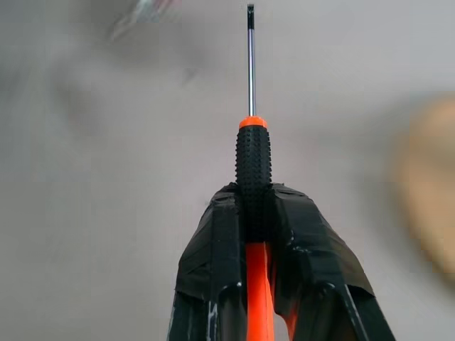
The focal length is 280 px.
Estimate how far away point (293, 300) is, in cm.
6.2
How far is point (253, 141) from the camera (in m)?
0.10
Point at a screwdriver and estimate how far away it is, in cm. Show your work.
Position in the image: (253, 163)
Endpoints: (236, 173), (270, 172)
Size in the image = sqrt((270 - 236)**2 + (173 - 172)**2) = 34 px
True size ~ 1.2 cm
Distance from the camera = focal length * true size / size in the image = 280 * 1.2 / 34 = 9.9 cm
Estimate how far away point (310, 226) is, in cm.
6.6
